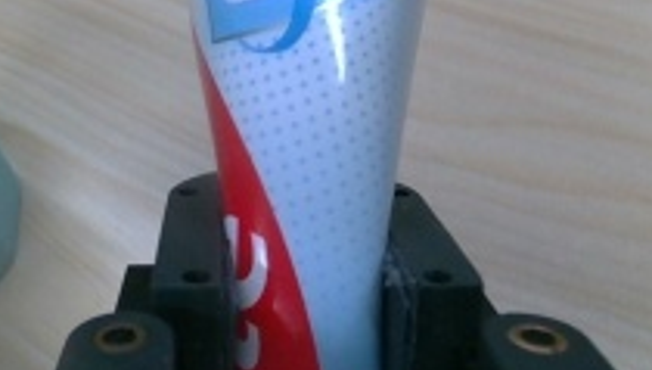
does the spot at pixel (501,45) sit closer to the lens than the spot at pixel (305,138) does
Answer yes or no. No.
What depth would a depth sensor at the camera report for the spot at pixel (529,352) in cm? 7.3 cm.
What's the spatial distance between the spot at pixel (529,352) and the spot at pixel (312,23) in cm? 4.3 cm.
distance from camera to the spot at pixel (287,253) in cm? 8.3 cm.
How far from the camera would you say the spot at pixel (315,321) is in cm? 8.3 cm.
